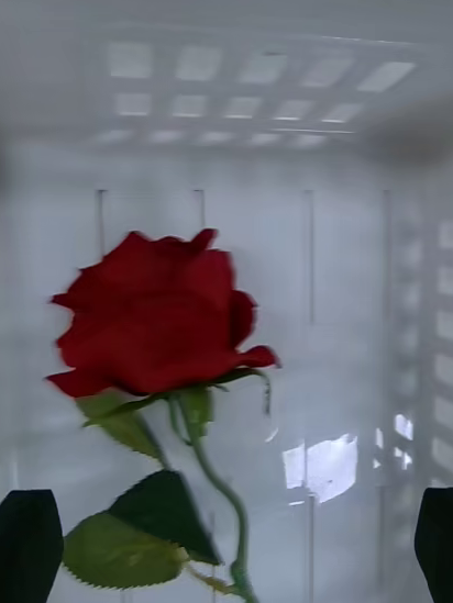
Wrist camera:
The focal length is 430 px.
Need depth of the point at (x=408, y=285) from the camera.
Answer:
259 mm.
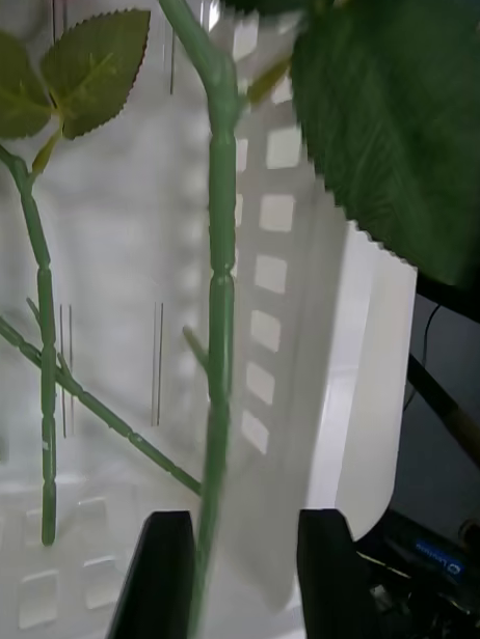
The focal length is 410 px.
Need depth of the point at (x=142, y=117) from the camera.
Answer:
199 mm.
